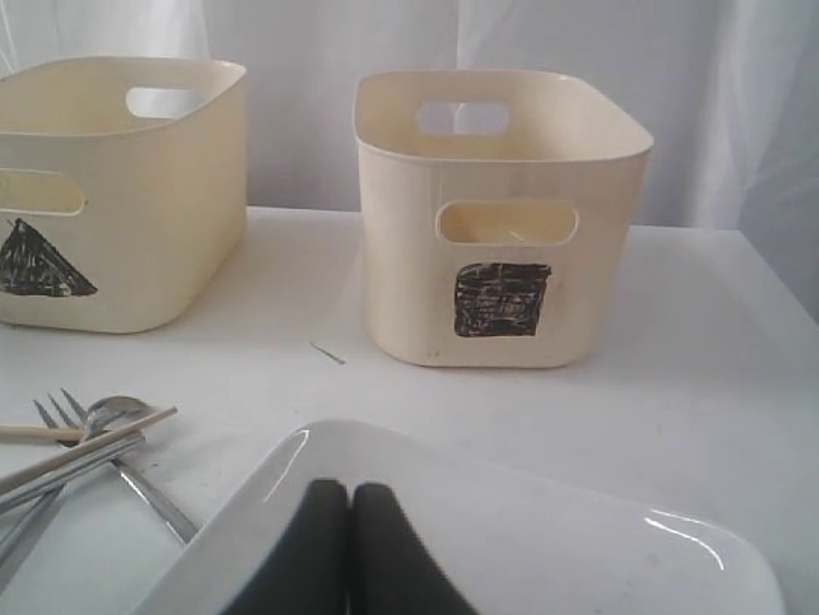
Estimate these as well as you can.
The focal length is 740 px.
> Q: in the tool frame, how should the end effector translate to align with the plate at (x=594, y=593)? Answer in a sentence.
To aim the arm at the plate at (x=594, y=593), jog it 4.4 inches to the right and 6.1 inches down.
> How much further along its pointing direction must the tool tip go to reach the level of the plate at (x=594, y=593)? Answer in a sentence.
In the gripper's forward direction, the gap from the tips to the plate at (x=594, y=593) measures 6.7 inches.
